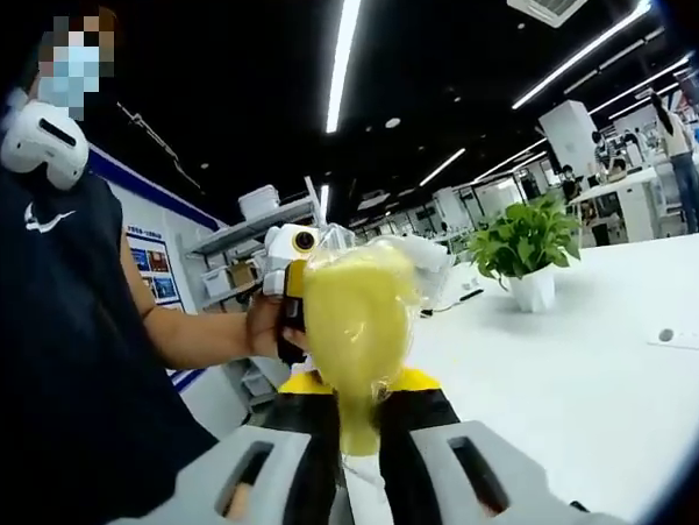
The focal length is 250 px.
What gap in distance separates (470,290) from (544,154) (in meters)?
5.52

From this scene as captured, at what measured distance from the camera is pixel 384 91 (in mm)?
2339

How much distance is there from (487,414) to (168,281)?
236.1 cm

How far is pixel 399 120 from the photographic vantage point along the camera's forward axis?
301.7cm

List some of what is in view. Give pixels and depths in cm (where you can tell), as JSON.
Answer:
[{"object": "white table", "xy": [591, 380]}, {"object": "potted plant", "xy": [527, 252], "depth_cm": 47.9}, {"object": "soft yellow silicone block", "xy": [358, 335], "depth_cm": 8.3}]

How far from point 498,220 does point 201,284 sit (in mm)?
2751

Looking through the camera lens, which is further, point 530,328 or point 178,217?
point 178,217

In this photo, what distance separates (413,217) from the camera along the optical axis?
5.68m

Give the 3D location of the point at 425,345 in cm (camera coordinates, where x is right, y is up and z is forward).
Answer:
(24.7, -27.3, 74.9)

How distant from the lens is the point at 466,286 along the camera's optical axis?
3.575ft

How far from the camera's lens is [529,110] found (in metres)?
3.21

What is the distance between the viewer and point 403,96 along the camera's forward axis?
2.49 m

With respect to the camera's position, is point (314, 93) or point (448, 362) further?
point (314, 93)

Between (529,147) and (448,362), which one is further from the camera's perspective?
(529,147)

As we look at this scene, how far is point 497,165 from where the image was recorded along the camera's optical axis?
4.52 m

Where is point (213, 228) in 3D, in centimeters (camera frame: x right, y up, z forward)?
(-201.8, 49.1, 321.0)

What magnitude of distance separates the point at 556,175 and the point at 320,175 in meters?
4.97

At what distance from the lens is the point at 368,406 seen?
0.279 feet
